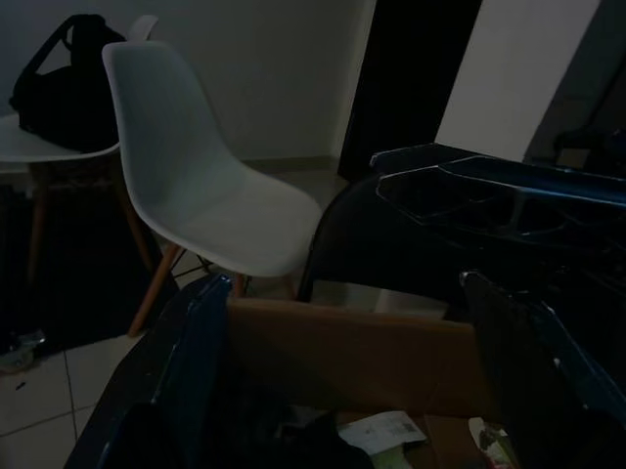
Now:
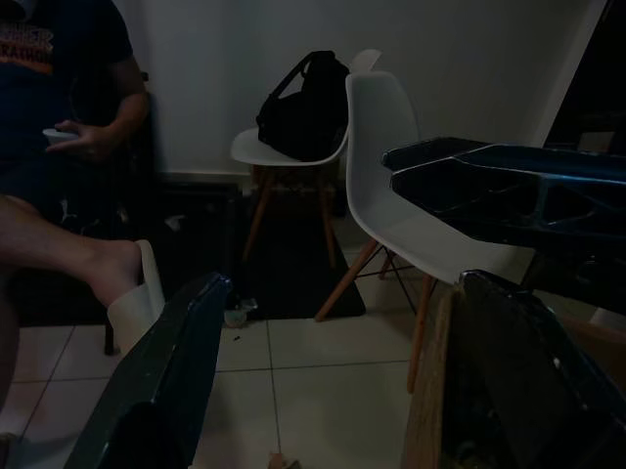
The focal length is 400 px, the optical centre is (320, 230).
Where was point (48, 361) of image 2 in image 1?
out of view
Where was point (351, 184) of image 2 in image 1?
[132, 179]
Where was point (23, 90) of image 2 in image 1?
out of view
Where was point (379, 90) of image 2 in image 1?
[154, 64]
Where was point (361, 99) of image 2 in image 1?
[129, 75]
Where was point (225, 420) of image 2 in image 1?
out of view
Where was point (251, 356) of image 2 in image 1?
[43, 402]
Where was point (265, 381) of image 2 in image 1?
[63, 429]
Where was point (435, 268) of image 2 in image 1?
[238, 262]
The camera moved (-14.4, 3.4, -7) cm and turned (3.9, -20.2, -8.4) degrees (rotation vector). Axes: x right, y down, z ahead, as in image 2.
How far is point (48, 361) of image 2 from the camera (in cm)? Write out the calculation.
Same point in image 1: out of view, so can't triangulate
Depth ≈ 100.8 cm
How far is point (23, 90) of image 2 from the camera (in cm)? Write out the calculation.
Same point in image 1: out of view, so can't triangulate
Depth ≈ 85.6 cm
